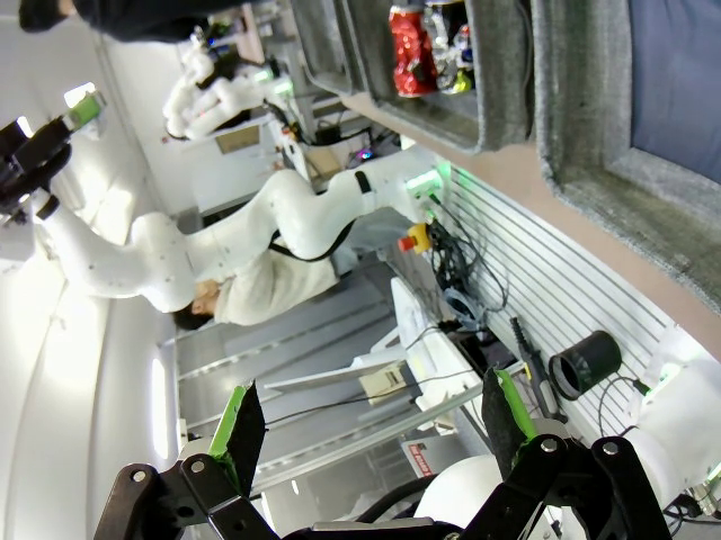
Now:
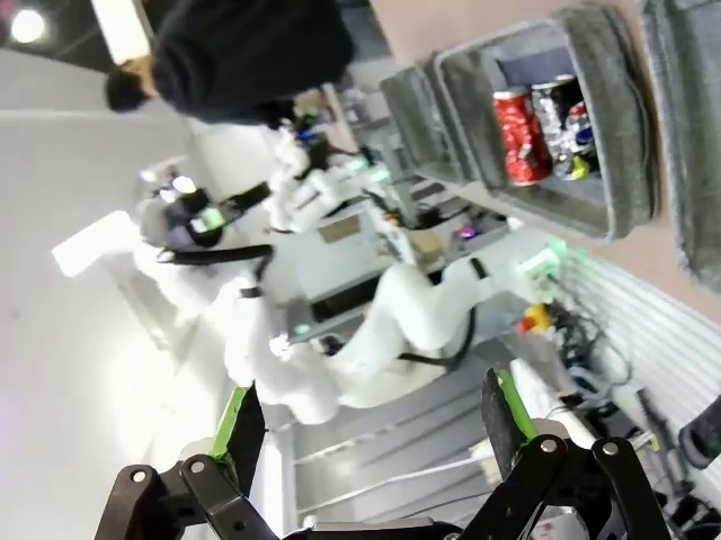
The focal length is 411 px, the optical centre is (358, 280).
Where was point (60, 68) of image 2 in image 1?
out of view
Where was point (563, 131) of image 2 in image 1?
[450, 46]
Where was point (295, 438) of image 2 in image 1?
[180, 353]
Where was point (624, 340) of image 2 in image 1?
[501, 266]
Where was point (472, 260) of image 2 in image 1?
[357, 173]
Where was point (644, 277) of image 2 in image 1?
[517, 197]
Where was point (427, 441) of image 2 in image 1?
[311, 359]
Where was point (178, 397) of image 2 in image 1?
[67, 308]
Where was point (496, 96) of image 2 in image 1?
[392, 10]
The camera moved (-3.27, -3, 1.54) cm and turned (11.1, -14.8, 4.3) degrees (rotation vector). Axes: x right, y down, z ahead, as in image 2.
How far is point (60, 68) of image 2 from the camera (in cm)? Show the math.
Match in image 1: out of view, so can't triangulate
Depth by eye ≈ 227.9 cm
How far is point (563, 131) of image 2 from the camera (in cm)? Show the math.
Match in image 1: (450, 46)
Lens distortion: too large to triangulate
Depth by eye ≈ 38.7 cm
